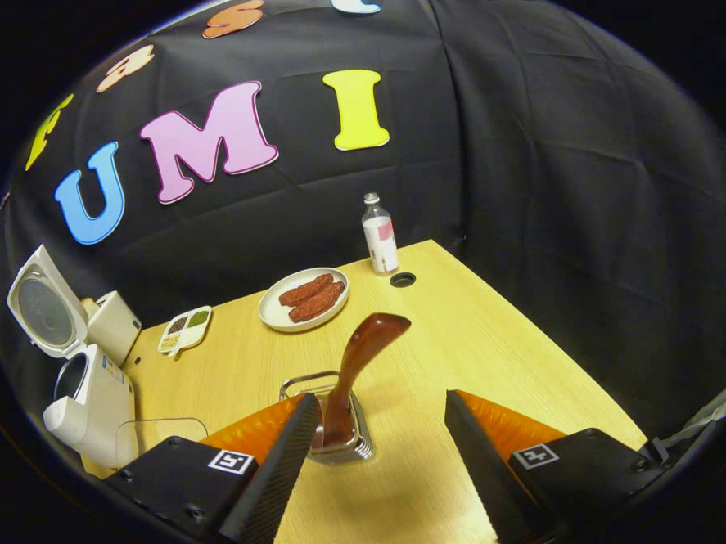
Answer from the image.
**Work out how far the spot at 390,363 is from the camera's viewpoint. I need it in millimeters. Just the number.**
340

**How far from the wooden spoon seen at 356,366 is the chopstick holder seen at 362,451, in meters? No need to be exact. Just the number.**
0.11

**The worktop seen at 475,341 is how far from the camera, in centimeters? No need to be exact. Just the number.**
33

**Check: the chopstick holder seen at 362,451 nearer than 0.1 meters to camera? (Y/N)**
N

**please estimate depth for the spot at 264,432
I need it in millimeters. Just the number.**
88

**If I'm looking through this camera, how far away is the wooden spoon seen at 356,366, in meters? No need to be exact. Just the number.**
0.17

